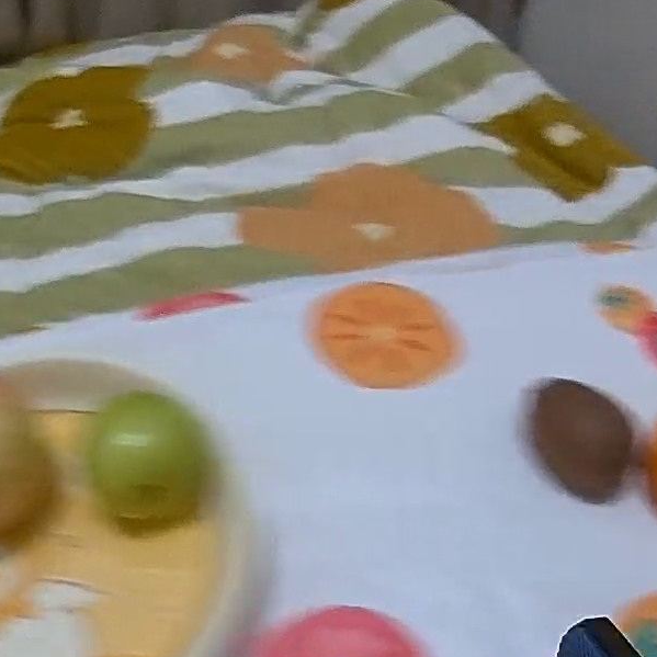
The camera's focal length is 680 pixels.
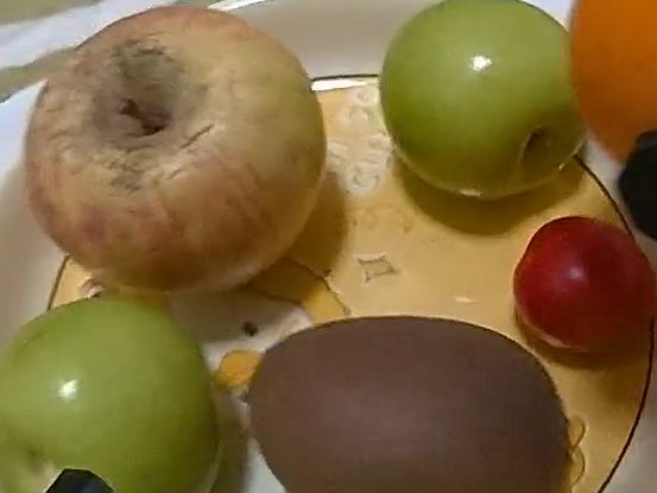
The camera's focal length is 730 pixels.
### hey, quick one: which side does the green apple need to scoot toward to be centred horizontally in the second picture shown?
left

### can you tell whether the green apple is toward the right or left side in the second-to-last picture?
left

